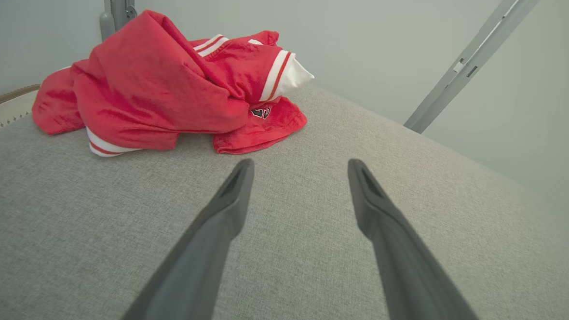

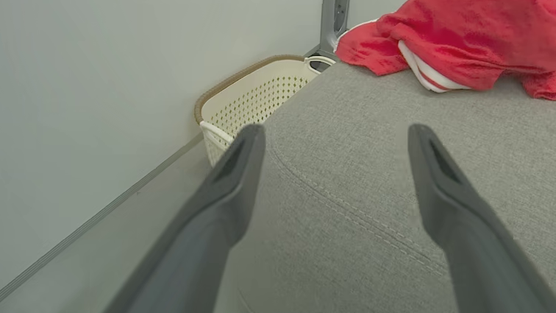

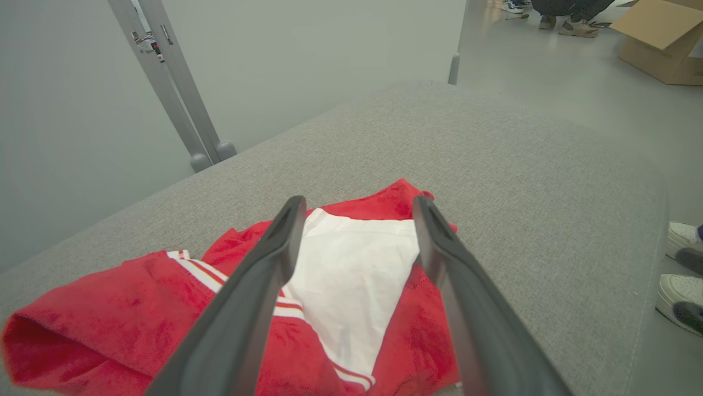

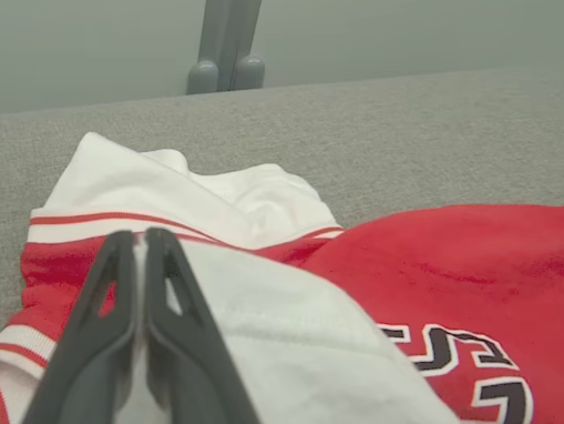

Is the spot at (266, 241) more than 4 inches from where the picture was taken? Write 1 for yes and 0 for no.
1
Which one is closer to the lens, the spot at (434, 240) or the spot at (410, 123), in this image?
The spot at (434, 240).
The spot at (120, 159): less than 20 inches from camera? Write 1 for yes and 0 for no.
1
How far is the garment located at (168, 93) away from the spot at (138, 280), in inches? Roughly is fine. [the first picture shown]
5 inches.
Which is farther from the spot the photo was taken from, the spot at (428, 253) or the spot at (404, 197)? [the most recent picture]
The spot at (404, 197).
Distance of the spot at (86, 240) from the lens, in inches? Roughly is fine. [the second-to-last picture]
12 inches.
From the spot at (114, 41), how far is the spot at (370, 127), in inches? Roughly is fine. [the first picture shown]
14 inches.
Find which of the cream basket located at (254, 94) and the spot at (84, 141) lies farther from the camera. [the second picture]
The cream basket located at (254, 94).
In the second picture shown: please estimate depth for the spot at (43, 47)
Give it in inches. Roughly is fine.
16 inches.
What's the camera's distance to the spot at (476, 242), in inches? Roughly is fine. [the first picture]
11 inches.
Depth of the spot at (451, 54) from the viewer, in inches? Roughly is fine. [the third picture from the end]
12 inches.
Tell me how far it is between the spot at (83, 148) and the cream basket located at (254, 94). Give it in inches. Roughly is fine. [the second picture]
14 inches.
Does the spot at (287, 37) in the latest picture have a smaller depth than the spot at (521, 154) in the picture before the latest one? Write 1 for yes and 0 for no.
0
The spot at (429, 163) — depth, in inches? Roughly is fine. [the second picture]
3 inches.
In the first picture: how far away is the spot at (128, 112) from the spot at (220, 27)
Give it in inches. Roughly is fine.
25 inches.
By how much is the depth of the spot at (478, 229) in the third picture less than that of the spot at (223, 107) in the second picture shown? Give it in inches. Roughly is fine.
17 inches.
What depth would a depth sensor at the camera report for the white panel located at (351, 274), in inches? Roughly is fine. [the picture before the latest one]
7 inches.
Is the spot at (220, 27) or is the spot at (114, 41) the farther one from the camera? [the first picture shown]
The spot at (220, 27).
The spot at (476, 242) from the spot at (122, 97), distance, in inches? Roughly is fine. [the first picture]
16 inches.
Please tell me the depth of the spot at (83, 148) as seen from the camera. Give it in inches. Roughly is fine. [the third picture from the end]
20 inches.
